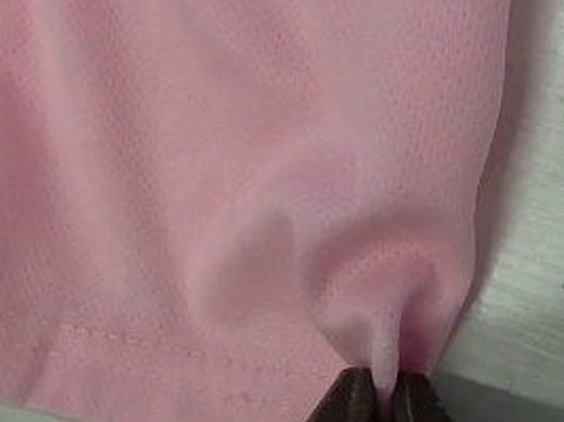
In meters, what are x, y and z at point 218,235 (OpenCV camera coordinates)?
(-0.012, 0.005, 0.168)

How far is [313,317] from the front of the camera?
154mm

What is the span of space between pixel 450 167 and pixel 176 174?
0.211 feet

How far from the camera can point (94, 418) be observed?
0.644ft

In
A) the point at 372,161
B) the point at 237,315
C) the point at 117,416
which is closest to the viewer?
the point at 372,161

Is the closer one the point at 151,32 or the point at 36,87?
the point at 151,32

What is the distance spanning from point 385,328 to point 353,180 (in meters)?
0.026

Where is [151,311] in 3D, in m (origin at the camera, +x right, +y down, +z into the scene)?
(-0.028, 0.022, 0.183)

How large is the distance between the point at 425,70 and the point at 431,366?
2.00 inches

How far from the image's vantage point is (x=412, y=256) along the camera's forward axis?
14.1 cm

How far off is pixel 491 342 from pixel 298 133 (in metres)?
0.051

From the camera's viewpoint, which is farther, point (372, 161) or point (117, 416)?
point (117, 416)

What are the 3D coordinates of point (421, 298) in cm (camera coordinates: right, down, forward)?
(2.4, 1.5, 14.2)

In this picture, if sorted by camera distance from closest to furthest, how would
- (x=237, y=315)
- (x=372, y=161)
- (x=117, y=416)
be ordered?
(x=372, y=161)
(x=237, y=315)
(x=117, y=416)

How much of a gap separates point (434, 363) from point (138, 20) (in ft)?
0.301

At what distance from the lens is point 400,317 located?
142 millimetres

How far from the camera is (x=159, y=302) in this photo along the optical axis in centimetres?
18.2

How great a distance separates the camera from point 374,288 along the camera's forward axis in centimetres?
14.5

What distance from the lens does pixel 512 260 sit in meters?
0.133

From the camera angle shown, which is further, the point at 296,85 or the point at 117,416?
the point at 117,416

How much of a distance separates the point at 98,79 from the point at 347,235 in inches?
2.77

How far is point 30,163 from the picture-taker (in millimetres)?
197

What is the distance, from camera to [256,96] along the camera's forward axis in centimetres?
16.0
